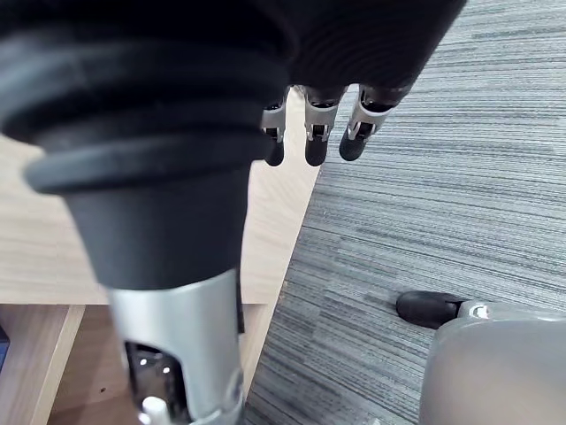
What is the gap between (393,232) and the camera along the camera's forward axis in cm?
60.4

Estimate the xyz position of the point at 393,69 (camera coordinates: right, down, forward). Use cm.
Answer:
(3.5, -4.5, 7.8)

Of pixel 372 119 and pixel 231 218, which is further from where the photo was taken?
pixel 372 119

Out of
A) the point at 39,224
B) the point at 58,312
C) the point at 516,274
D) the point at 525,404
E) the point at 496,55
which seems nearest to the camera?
the point at 525,404

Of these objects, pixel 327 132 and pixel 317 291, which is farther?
pixel 317 291

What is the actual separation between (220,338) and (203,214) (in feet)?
0.108

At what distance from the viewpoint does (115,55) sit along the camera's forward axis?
4.4cm

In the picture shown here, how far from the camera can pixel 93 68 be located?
0.044m

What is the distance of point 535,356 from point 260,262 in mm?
479

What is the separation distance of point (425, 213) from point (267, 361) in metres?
0.516

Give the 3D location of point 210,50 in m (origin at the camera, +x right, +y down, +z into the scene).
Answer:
(-0.012, -0.031, 0.048)

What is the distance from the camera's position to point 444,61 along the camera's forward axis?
25.13 inches

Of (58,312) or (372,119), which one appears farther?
(58,312)

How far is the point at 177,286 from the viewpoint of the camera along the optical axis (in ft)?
0.198

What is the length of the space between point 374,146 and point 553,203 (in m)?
0.362

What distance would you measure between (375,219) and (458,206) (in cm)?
16.6

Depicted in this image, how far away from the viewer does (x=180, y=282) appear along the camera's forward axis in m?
0.060

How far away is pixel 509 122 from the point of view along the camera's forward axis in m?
0.542

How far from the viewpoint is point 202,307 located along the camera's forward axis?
0.209ft

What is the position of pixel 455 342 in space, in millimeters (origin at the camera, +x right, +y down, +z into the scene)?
(117, 77, 171)

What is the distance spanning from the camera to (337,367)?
58.9cm

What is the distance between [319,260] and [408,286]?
20.5cm

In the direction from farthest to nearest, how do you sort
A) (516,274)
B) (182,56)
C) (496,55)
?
(496,55), (516,274), (182,56)
